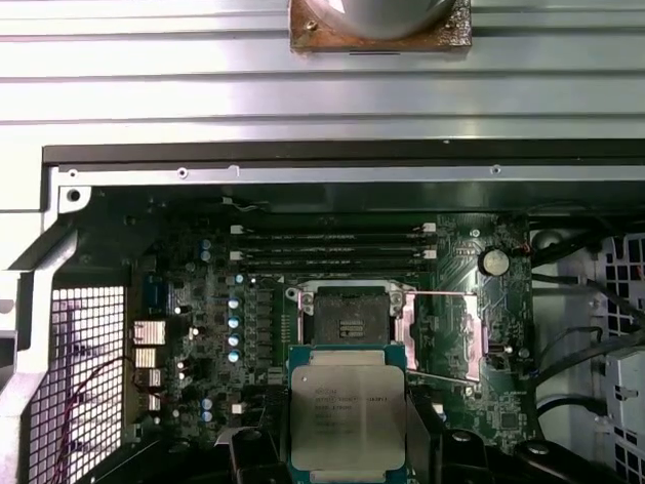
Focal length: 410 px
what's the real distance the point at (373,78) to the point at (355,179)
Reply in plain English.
The estimated distance from the point at (355,179) to the point at (373,78) is 209 mm.
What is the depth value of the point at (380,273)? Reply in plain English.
The distance between the lens and the point at (380,273) is 321 mm.
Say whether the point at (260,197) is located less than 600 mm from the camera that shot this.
Yes
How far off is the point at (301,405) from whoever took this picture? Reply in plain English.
The range from the camera to the point at (301,405) is 151 mm.
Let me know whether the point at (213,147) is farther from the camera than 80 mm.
Yes
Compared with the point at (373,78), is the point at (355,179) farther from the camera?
No
